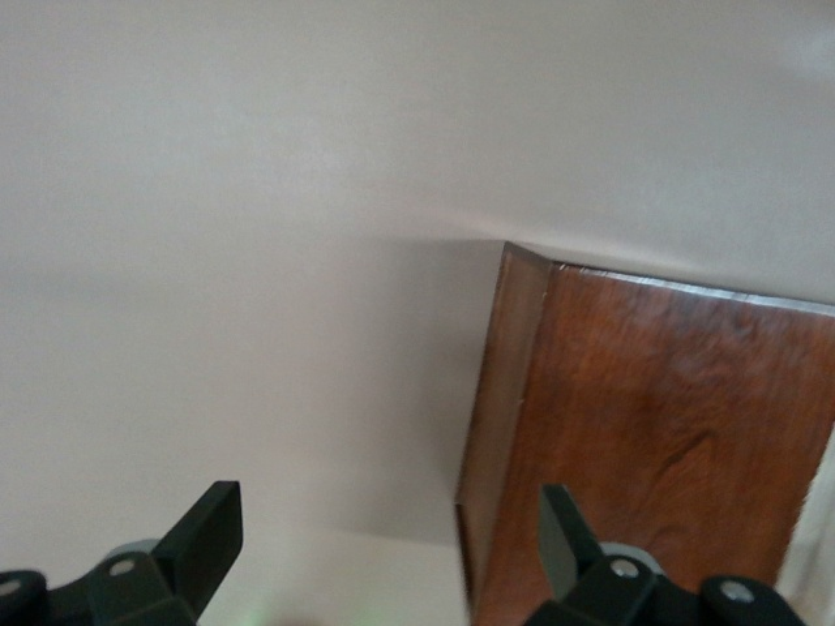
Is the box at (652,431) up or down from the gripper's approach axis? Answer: Move the gripper down.
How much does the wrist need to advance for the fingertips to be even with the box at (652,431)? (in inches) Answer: 9.6 in from the fingertips.
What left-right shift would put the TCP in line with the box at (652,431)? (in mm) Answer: Should be 199 mm to the right.
